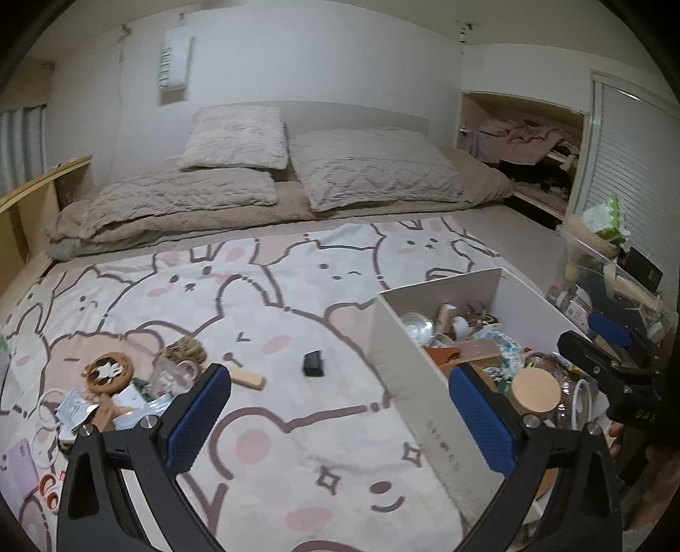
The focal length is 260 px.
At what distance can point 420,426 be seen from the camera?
252 millimetres

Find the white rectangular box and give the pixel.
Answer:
(408,369)

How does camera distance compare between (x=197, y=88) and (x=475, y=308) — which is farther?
(x=197, y=88)

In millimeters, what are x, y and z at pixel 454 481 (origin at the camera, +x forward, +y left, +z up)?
(194, -118, -193)

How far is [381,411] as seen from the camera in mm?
298

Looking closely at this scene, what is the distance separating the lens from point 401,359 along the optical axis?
278 millimetres

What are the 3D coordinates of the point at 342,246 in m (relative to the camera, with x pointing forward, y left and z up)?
(0.634, -0.012, 0.109)

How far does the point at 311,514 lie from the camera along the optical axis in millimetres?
188

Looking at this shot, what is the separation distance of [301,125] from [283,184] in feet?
1.287

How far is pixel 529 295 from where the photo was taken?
0.341 meters

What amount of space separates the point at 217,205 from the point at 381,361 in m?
0.633

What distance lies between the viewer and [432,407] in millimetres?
227

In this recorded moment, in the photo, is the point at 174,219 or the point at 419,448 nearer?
the point at 419,448

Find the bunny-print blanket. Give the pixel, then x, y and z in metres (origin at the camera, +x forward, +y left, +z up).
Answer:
(263,297), at (0.464, 0.135, -0.011)

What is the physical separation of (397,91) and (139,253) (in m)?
1.311

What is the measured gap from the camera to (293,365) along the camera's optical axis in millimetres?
349

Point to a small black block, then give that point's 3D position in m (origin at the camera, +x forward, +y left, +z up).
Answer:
[313,364], at (0.333, 0.032, -0.095)

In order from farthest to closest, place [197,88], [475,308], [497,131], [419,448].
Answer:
[497,131]
[197,88]
[475,308]
[419,448]

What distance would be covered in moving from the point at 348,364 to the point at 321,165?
70.9 centimetres

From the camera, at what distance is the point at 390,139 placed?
3.106 ft
